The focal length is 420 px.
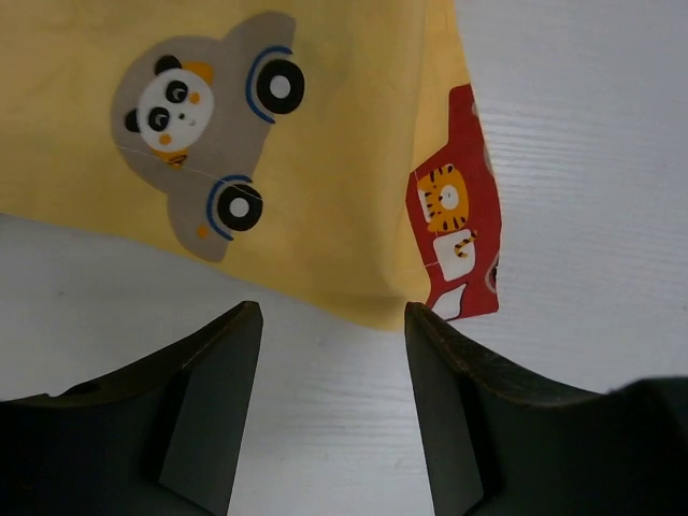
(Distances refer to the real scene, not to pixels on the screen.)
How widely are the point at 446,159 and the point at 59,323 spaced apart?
16.6 centimetres

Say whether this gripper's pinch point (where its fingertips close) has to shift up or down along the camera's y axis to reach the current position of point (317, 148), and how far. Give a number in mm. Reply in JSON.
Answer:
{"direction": "up", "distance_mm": 56}

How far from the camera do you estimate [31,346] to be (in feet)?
0.54

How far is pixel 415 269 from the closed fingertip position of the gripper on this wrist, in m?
0.04

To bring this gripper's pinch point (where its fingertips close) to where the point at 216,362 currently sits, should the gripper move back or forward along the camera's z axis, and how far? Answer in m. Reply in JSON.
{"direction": "back", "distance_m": 0.048}

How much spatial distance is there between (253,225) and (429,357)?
3.45 inches

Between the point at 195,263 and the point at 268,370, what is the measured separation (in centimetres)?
5.4

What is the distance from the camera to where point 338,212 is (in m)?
0.15

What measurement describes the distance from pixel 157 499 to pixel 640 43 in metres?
0.23

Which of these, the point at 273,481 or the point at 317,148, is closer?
the point at 317,148

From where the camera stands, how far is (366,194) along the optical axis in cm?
14.6

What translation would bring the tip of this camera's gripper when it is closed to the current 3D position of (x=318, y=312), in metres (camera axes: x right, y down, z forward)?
(-0.006, 0.004, 0.027)

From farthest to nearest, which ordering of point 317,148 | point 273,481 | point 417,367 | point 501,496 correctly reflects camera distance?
point 273,481
point 317,148
point 417,367
point 501,496

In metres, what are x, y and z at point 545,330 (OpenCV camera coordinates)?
(0.091, 0.030, 0.192)

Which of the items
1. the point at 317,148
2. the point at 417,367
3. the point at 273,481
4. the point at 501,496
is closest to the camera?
the point at 501,496

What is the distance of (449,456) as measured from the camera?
8.7 cm

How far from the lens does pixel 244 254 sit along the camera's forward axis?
0.17 meters

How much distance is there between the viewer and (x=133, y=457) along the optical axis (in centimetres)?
6.3

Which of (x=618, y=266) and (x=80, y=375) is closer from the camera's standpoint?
(x=80, y=375)

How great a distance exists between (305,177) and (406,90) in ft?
0.15

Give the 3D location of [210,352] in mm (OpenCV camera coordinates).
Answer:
(-32, 20, 97)

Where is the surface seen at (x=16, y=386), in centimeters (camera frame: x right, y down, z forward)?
(-13.2, 4.9, 16.7)

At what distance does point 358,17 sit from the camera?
0.12 m

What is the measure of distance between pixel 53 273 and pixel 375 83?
13.9 cm

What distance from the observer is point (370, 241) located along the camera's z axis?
6.03 inches

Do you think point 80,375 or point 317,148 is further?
point 80,375

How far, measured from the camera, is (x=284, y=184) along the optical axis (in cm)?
15.5
